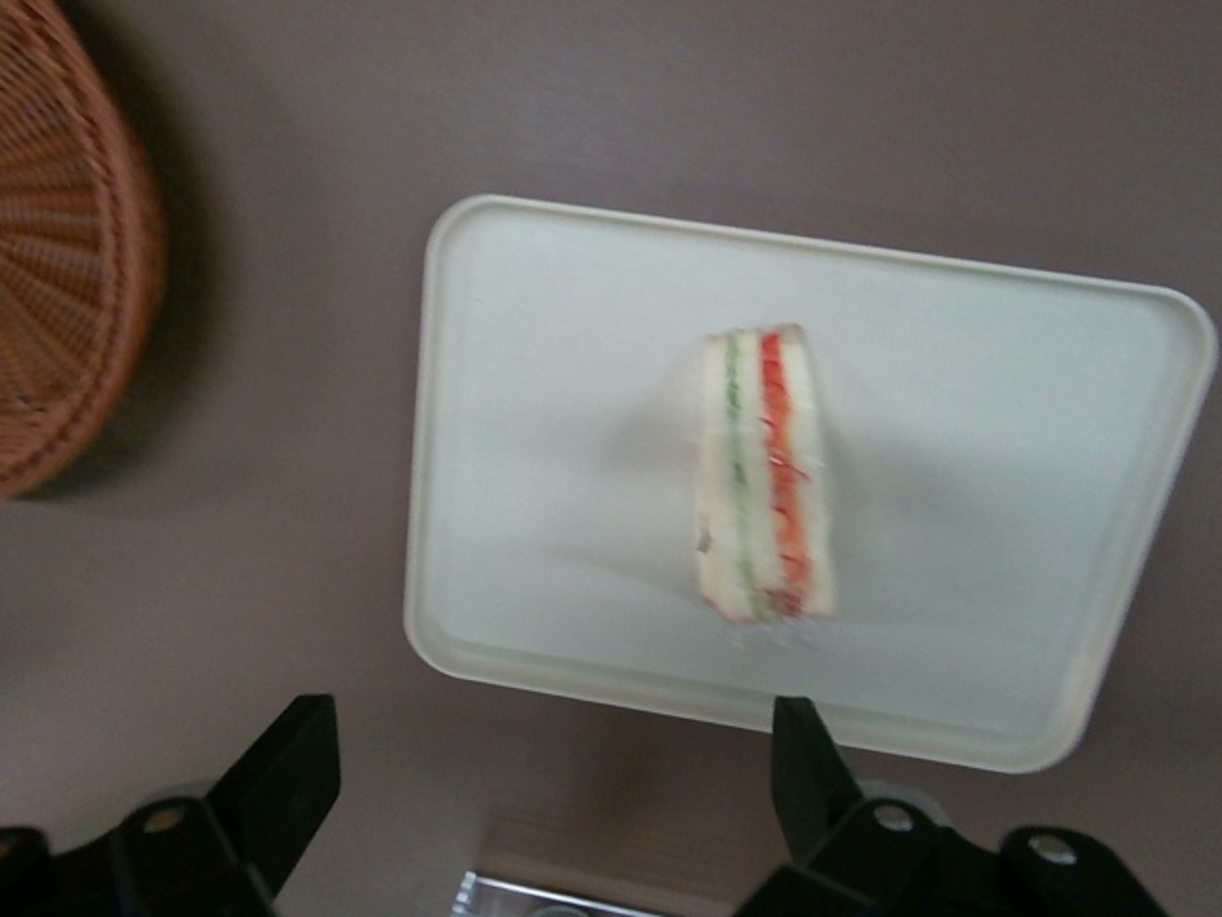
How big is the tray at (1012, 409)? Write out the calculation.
Physical size ≈ 38.5 cm
Opposite edges: (417, 436), (1149, 539)
Size in the image = √((1149 - 417)² + (539 - 436)²) = 739 px
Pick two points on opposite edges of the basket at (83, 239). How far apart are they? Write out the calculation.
Physical size ≈ 18.1 cm
Opposite edges: (82, 48), (82, 451)
Size in the image = 451 - 48 = 403 px
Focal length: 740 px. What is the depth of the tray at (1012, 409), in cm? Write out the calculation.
Depth = focal length × physical size / size in the image = 740 × 38.5 / 739 = 38.6 cm
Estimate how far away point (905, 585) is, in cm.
39.5
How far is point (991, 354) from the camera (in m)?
0.361
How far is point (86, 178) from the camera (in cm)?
37.1
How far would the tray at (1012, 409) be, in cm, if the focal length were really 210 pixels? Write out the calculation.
Depth = focal length × physical size / size in the image = 210 × 38.5 / 739 = 10.9 cm
